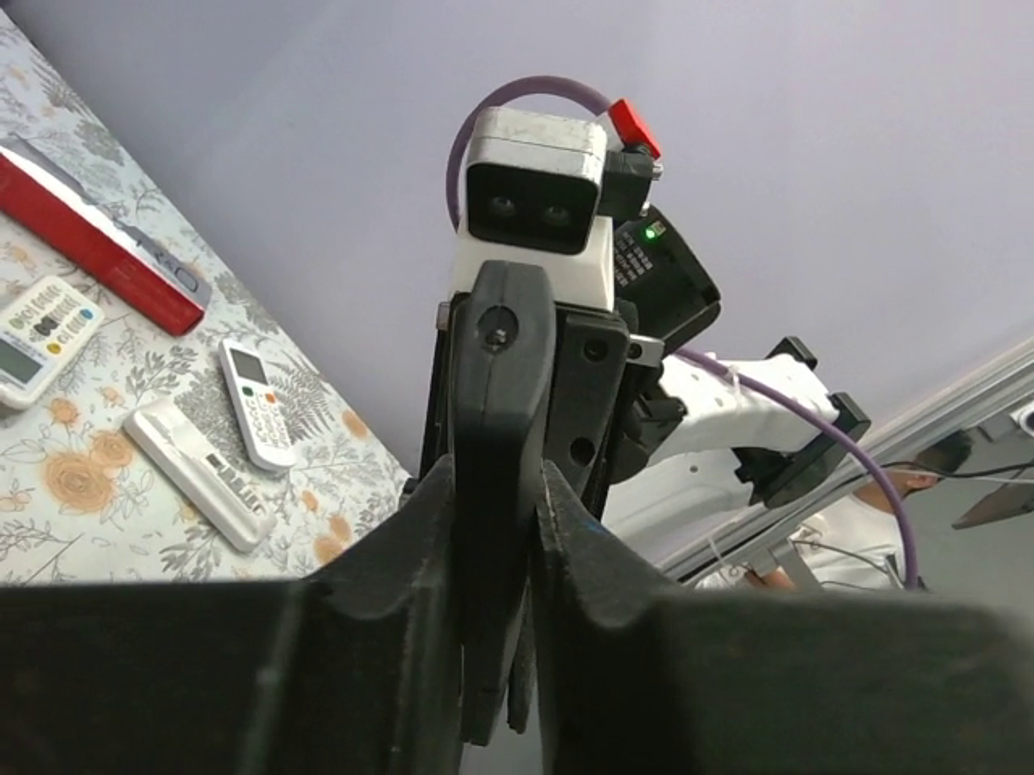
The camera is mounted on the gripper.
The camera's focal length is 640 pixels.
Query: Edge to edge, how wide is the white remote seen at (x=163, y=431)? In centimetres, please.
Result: Roughly 3.7cm
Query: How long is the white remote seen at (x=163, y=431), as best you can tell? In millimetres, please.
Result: Roughly 131mm
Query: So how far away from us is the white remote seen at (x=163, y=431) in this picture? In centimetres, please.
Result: Roughly 46.1cm
